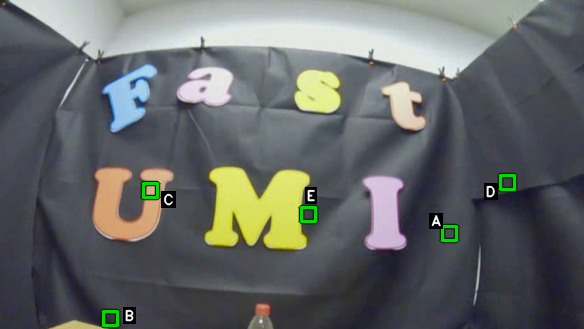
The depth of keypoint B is 29 in.
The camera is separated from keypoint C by 39 in.
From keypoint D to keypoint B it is 62 in.
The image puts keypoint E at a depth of 40 in.
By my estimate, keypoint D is 34 in from the camera.
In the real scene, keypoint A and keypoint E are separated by 22 in, point to point.
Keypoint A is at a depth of 38 in.
